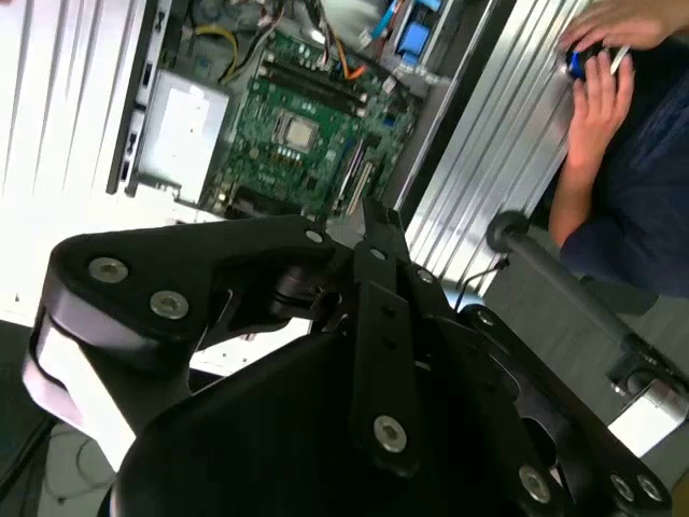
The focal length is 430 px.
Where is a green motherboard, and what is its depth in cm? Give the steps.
Location: (317, 142)
Endpoints: (237, 115), (385, 184)
Size in pixels = √((385 − 237)² + (184 − 115)²) = 163 px
Physical size ≈ 24.8 cm
Depth = focal length × physical size / size in pixels = 430 × 24.8 / 163 = 65.4 cm
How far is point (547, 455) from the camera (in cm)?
9.9
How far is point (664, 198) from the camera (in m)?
0.664
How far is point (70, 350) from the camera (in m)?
0.073
